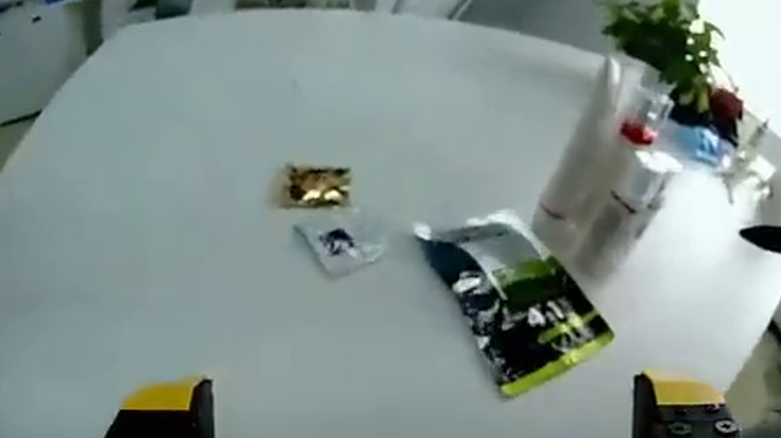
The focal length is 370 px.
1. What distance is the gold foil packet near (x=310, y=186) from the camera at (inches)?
13.2 inches
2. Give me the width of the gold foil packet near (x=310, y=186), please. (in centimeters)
6.1 centimeters
